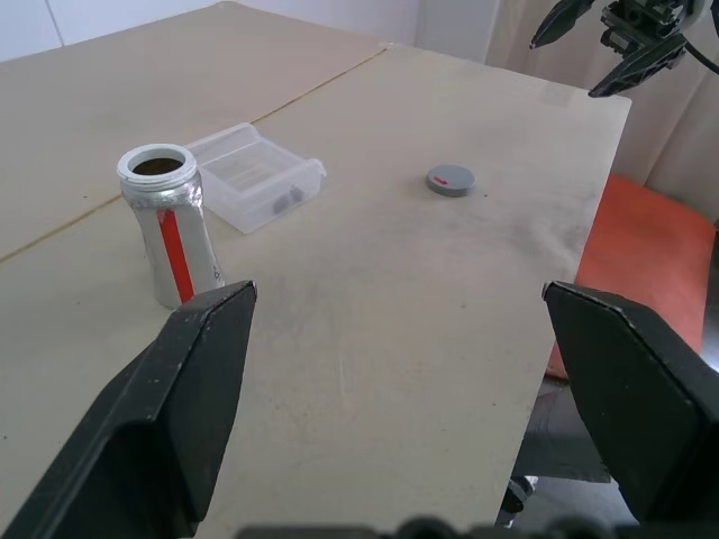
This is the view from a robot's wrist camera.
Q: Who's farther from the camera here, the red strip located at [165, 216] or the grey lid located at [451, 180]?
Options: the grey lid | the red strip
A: the grey lid
